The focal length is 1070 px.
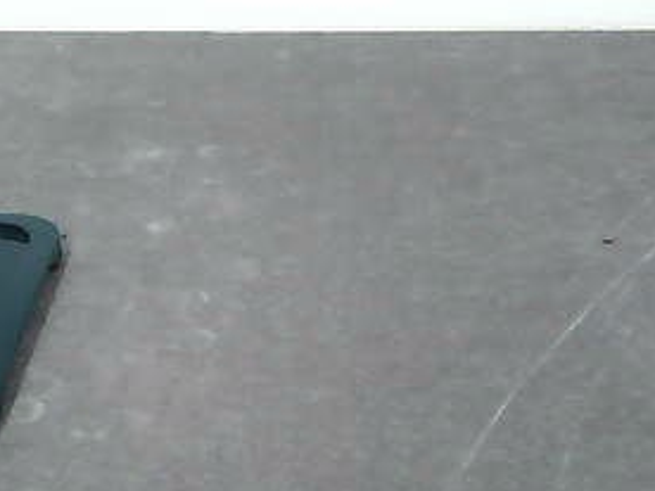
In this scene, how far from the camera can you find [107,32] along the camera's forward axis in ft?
2.29

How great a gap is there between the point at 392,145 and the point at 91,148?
149mm

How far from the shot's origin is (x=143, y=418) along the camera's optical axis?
337 millimetres

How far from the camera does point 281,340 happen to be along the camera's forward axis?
0.38 metres

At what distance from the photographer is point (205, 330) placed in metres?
0.39

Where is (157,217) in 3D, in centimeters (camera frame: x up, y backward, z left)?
(1.3, -46.5, 7.4)

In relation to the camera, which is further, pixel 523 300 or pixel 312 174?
pixel 312 174

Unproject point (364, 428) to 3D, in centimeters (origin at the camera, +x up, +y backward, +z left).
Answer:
(-5.8, -33.9, -1.2)

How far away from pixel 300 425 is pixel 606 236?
0.612 ft

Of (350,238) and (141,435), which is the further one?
(350,238)

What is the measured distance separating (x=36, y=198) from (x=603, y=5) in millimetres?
398

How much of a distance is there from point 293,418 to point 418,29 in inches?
16.58

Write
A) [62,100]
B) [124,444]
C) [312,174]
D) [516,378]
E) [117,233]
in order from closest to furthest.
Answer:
[124,444]
[516,378]
[117,233]
[312,174]
[62,100]

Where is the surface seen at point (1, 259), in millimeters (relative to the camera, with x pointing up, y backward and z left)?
(-5, -420, 131)

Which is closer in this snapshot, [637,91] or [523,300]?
[523,300]

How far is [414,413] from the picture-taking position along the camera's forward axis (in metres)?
0.35

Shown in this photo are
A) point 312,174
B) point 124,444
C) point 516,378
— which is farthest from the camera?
point 312,174

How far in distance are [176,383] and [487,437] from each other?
0.10 meters

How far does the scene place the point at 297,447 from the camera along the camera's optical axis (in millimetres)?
329

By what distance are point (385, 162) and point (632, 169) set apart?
11.2 cm

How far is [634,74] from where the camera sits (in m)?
0.65

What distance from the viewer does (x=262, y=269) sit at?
428mm

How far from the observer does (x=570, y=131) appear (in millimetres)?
568
